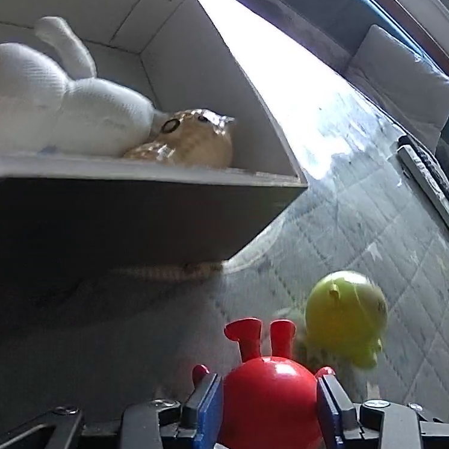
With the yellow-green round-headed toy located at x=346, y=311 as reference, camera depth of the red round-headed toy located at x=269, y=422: closer.
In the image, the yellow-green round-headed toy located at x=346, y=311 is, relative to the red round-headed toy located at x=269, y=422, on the right.
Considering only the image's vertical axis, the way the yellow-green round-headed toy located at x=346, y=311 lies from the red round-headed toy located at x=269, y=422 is up.
